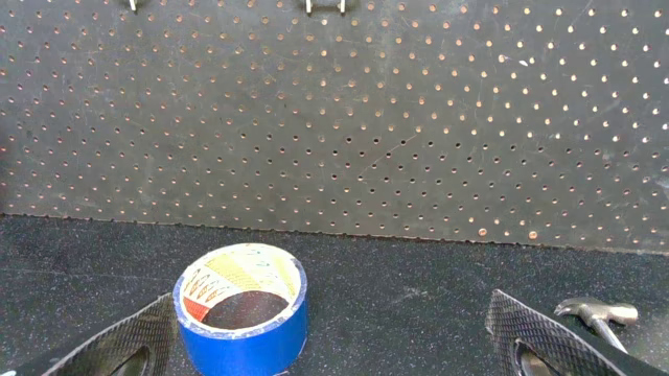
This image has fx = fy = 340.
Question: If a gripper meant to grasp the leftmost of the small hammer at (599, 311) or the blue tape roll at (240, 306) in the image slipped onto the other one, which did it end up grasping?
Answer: the small hammer

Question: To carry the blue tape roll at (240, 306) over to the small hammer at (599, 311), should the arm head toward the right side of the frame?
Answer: yes

